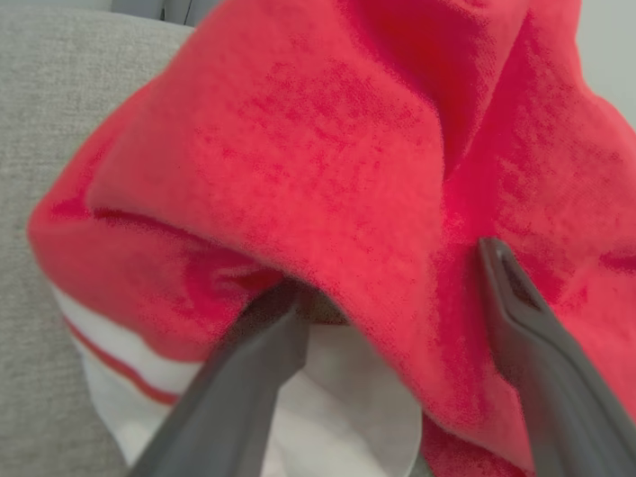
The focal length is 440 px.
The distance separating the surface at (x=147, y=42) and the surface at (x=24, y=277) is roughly 10.6 cm.
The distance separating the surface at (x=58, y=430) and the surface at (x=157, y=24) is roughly 15.6 cm.
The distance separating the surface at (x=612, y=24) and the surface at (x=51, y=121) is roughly 69.6 cm.
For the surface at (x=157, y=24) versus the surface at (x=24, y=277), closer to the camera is the surface at (x=24, y=277).
